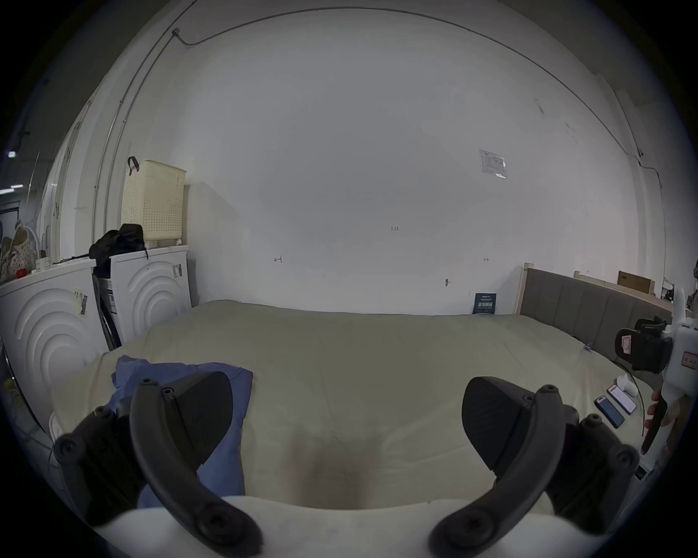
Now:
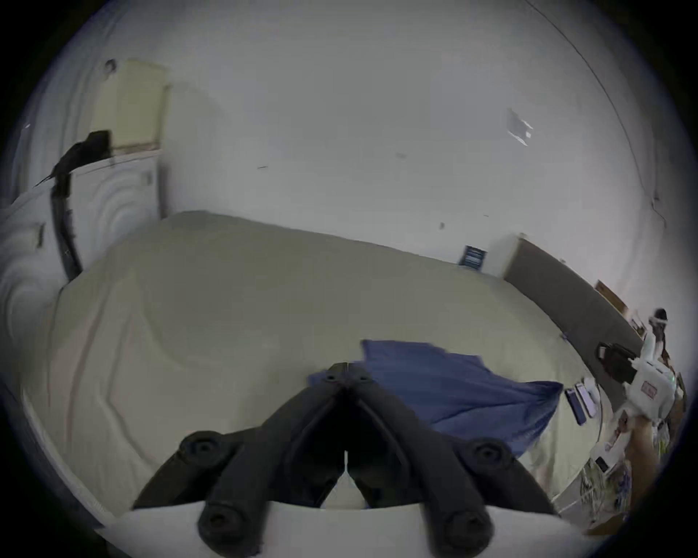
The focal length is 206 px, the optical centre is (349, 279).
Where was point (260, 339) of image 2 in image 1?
[282, 402]
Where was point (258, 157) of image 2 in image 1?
[272, 251]
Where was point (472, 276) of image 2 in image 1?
[486, 321]
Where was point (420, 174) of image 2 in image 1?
[414, 241]
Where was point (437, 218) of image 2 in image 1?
[440, 276]
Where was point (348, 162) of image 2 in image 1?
[349, 245]
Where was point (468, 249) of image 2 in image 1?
[478, 296]
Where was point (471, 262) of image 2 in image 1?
[483, 308]
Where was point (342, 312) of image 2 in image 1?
[353, 378]
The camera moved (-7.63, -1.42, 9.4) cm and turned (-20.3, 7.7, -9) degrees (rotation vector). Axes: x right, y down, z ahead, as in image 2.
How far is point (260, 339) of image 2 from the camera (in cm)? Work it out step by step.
Match in image 1: (282, 402)
Lens distortion: too large to triangulate
Estimated depth ≈ 36.3 cm
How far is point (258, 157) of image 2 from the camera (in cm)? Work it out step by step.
Match in image 1: (272, 251)
Lens distortion: too large to triangulate
Estimated depth ≈ 81.6 cm
